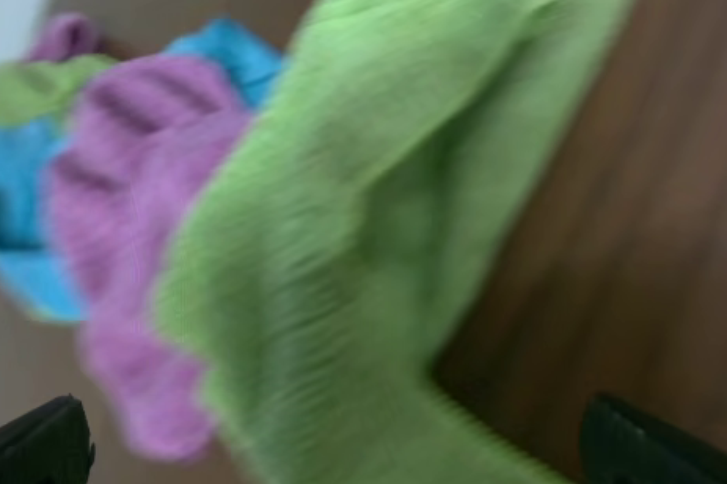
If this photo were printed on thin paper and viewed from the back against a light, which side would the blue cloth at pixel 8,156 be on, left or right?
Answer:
right
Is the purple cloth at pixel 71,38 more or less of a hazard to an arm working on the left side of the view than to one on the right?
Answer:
more
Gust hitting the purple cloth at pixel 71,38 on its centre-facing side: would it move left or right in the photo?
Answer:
left
